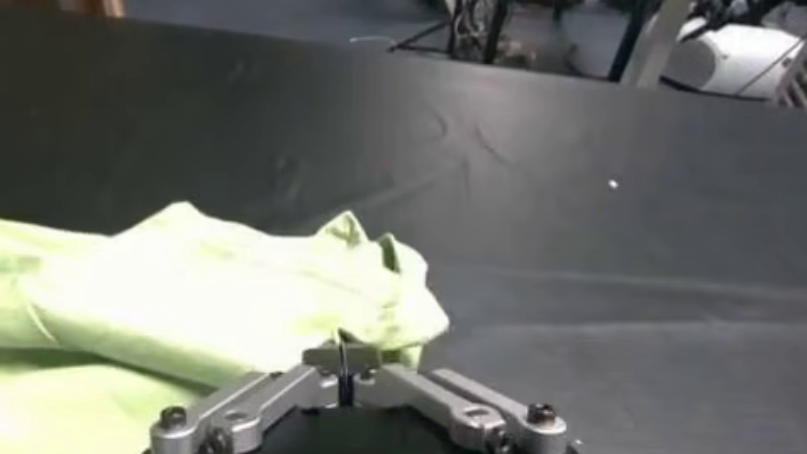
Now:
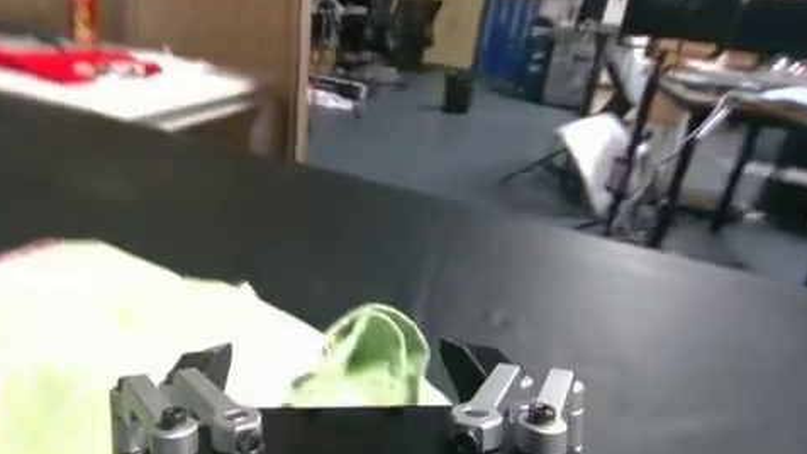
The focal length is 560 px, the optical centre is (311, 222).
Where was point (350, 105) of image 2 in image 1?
out of view
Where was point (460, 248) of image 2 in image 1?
[202, 77]
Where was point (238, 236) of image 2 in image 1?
out of view
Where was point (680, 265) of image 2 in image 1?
[404, 63]
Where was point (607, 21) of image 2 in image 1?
out of view
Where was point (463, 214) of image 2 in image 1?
[217, 42]
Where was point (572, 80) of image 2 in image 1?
out of view
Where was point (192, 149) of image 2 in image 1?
out of view
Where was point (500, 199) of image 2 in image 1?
[360, 11]
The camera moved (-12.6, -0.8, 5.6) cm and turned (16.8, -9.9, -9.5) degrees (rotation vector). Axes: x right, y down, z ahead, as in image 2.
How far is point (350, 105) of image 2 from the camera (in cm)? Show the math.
Same point in image 1: out of view, so can't triangulate
Depth ≈ 474.4 cm
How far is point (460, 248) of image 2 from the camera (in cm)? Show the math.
Same point in image 1: (202, 77)
Lens distortion: small
Without the rotation = (202, 77) rotated by (-16.8, 9.9, 9.5) degrees = (313, 238)
Parallax in x = 313 - 460 = -147 px
Pixels from centre = 313 - 311 = 2 px
Depth = (focal length · move right - pixels from centre · move ahead) / parallax = (560 · (-12.6) - 2 · 5.6) / (-147) = (-7056 - 11.2) / (-147) = -7067.2 / (-147) = 48.1 cm
